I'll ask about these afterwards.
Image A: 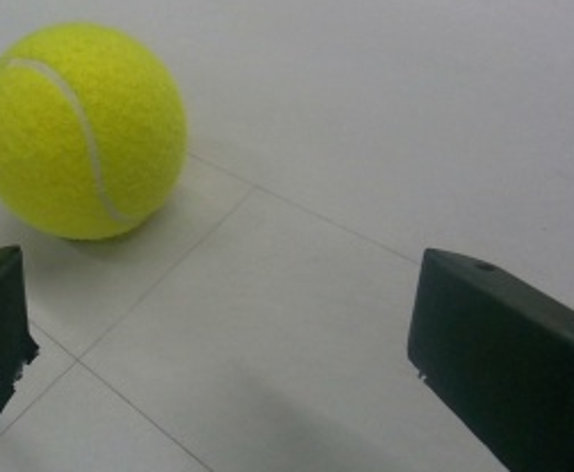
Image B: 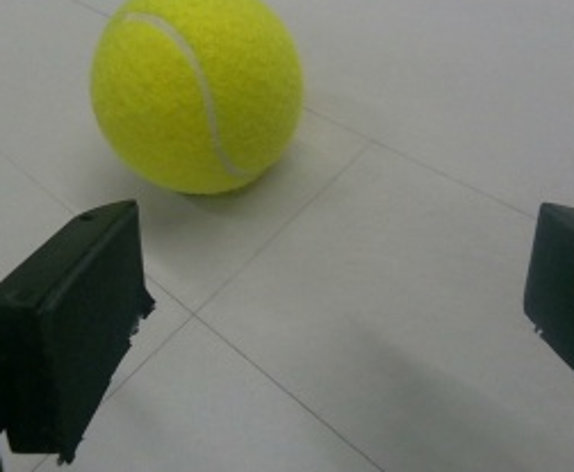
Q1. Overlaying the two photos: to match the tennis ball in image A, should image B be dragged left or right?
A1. left

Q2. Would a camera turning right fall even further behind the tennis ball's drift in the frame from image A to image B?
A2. no

